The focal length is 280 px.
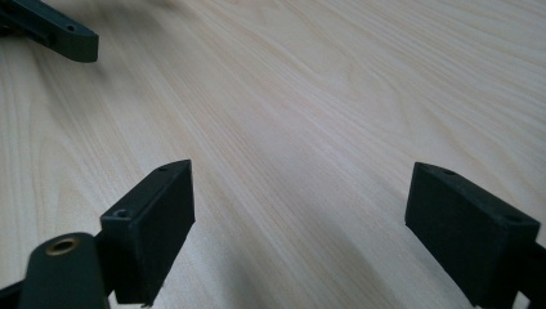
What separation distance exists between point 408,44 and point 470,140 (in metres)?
0.086

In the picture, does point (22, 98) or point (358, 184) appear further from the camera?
point (22, 98)

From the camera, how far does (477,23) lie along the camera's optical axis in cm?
20.7

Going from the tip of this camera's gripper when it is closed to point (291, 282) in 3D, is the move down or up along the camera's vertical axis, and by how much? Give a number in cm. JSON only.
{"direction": "down", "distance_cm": 4.6}

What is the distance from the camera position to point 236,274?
0.116 meters

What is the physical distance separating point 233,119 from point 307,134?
4.4cm

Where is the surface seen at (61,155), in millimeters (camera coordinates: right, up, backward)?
(-118, 0, -155)

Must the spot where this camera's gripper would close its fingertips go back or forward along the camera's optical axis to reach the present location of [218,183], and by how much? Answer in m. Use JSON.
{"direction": "forward", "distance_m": 0.028}

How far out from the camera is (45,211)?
136mm

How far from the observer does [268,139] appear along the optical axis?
15.4 centimetres

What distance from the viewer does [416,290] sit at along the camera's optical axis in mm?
110

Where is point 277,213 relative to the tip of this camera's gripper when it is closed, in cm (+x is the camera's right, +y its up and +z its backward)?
(-0.7, -2.1, -1.8)

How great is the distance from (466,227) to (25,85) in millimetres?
256

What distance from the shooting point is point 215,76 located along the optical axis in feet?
0.609

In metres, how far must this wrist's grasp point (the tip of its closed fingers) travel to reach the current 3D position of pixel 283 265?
0.041

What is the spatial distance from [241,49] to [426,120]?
0.131 metres

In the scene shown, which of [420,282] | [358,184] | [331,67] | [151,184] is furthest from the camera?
[331,67]

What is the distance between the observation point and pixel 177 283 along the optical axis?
11.5 centimetres

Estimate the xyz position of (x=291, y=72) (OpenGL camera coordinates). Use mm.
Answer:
(12, 54, -185)

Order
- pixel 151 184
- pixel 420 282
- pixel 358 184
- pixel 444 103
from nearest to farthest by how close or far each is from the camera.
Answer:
pixel 151 184
pixel 420 282
pixel 358 184
pixel 444 103

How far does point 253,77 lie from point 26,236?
14.5 cm

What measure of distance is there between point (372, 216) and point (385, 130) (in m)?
0.053

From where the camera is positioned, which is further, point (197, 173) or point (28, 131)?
point (28, 131)

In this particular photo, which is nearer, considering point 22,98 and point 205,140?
point 205,140

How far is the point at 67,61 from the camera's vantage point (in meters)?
0.203

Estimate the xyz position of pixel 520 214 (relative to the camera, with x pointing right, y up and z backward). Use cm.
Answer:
(5.7, -1.4, -6.3)

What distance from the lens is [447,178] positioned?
0.080 meters
